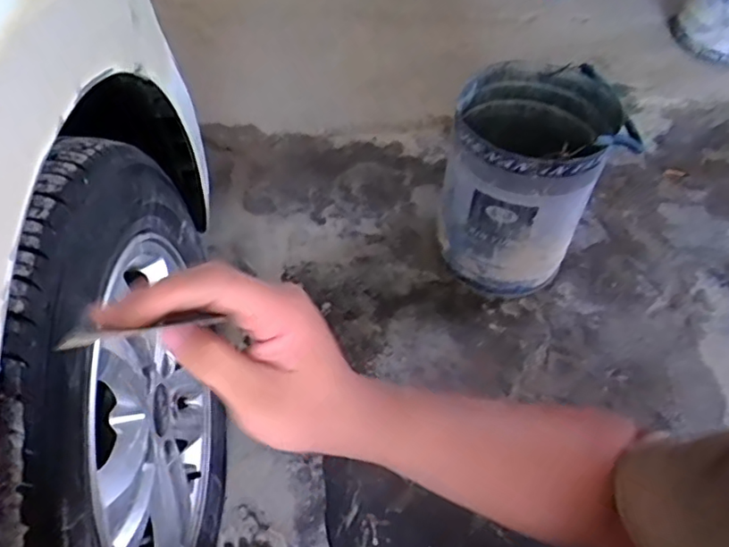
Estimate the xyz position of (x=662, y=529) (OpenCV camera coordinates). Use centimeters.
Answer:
(19.0, 16.4, 37.8)

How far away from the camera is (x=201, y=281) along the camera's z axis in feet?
0.944

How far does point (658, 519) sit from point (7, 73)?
0.493 m

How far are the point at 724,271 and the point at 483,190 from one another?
577 mm

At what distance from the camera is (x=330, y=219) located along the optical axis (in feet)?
4.222

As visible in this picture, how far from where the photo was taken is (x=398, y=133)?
1448 mm

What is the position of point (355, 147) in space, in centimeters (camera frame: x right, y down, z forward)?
(-2.2, -29.6, 138.6)

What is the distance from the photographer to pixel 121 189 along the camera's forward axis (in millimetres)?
580

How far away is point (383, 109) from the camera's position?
1.441 m

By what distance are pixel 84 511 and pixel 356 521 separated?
0.289 metres

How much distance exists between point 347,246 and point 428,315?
9.73 inches

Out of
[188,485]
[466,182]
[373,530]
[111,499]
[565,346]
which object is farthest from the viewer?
[565,346]

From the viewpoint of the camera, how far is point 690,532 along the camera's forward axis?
36.4 cm

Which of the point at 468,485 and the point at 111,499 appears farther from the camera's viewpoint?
the point at 111,499

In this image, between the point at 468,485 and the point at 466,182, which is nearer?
the point at 468,485

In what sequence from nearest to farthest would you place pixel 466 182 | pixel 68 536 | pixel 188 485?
pixel 68 536 → pixel 188 485 → pixel 466 182

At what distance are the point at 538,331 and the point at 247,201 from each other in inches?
25.92

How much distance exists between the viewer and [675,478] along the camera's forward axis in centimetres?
37.4

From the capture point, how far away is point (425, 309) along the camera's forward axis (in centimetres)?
111.0

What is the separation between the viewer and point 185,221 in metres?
0.783

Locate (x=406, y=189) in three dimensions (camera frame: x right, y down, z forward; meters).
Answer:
(0.095, -0.190, 1.330)

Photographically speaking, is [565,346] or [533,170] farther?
[565,346]

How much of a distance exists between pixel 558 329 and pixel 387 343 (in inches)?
13.09
